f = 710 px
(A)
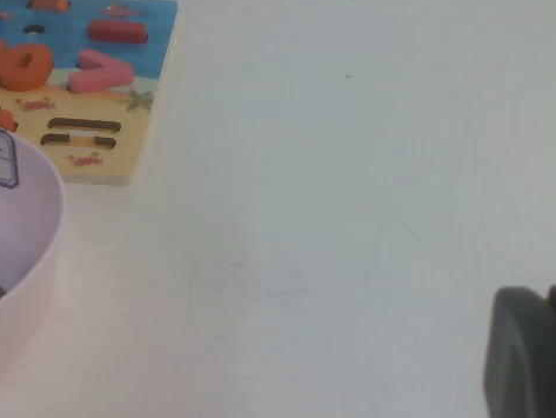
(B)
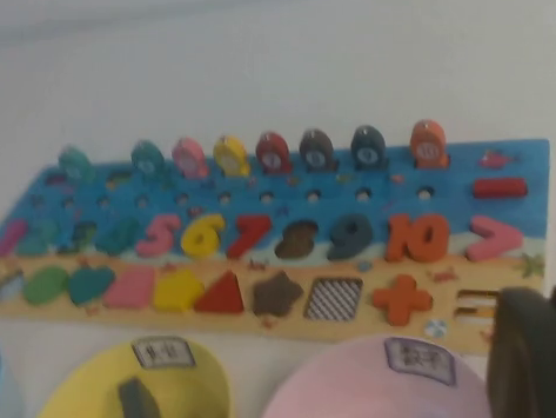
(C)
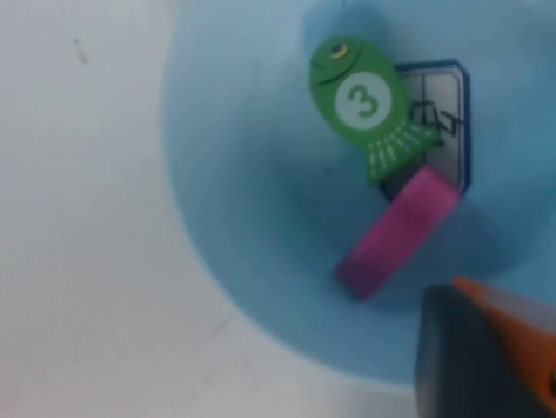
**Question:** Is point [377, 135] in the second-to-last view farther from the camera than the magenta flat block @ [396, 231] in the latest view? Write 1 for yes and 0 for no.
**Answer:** 1

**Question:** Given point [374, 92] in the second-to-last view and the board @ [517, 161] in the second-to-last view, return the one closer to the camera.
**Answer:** board @ [517, 161] in the second-to-last view

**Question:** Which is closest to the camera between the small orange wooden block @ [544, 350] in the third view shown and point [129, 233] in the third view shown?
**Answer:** small orange wooden block @ [544, 350] in the third view shown

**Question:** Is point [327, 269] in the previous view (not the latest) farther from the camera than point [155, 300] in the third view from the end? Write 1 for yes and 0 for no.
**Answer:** 1

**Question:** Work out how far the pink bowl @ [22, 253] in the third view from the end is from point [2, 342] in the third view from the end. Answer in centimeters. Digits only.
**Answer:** 6.3

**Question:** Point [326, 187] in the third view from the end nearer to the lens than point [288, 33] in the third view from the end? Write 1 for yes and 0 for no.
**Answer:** 1

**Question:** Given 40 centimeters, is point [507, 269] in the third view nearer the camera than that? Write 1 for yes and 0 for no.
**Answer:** 1

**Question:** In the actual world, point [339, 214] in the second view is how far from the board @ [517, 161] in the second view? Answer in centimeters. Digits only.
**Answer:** 13.1

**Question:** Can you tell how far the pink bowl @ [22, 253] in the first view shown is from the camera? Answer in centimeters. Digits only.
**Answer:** 29.0

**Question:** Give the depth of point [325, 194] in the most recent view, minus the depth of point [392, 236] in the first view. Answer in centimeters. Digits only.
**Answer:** -11.2

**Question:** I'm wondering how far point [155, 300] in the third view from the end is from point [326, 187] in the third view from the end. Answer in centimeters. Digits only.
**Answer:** 10.5

